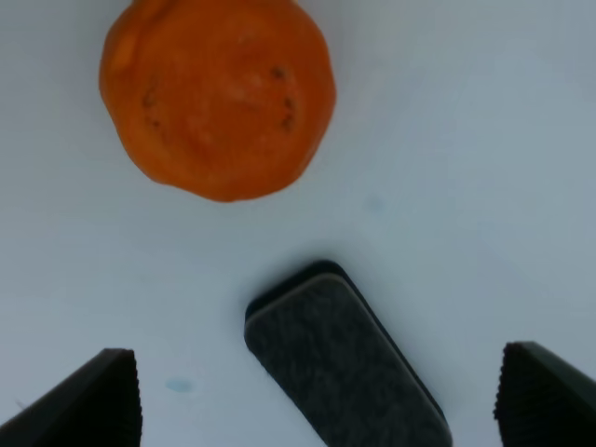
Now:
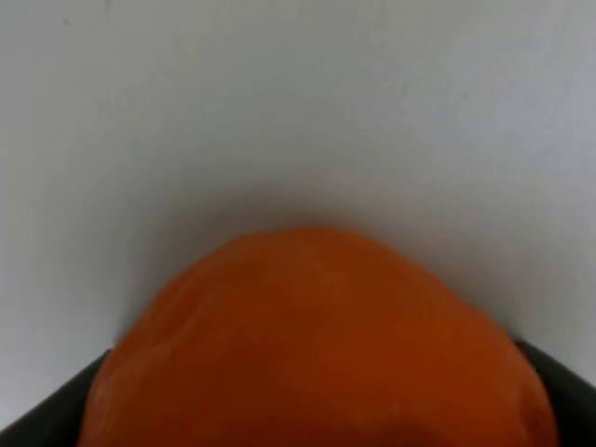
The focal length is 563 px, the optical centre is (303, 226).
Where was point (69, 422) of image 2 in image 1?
on the gripper
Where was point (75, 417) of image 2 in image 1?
on the gripper
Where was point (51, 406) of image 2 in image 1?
on the gripper
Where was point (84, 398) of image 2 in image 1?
on the gripper
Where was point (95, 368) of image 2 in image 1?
on the gripper
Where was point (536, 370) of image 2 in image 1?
on the gripper
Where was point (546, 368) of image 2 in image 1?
on the gripper
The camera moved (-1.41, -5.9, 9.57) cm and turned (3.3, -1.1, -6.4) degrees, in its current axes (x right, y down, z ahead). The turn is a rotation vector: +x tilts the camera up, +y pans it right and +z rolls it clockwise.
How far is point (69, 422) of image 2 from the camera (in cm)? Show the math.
Same point in image 1: it moves with the camera, so can't triangulate
Depth by eye ≈ 9.1 cm
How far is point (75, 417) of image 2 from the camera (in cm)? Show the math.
Same point in image 1: it moves with the camera, so can't triangulate
Depth by eye ≈ 9.3 cm
